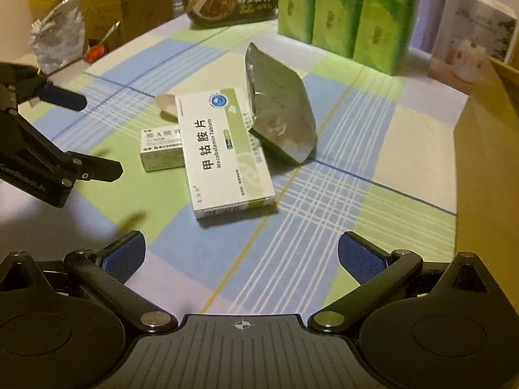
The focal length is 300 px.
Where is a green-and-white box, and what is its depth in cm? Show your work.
Pixel: (226, 165)
Opposite edges: (184, 158), (259, 143)
Apparent span = √((259 − 184)² + (158 − 143)²) = 76 px
Actual span ≈ 6.8 cm
Depth = focal length × actual span ÷ apparent span = 300 × 6.8 ÷ 76 = 26.8 cm
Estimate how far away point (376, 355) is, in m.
0.043
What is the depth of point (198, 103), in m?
0.279
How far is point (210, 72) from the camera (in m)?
0.438
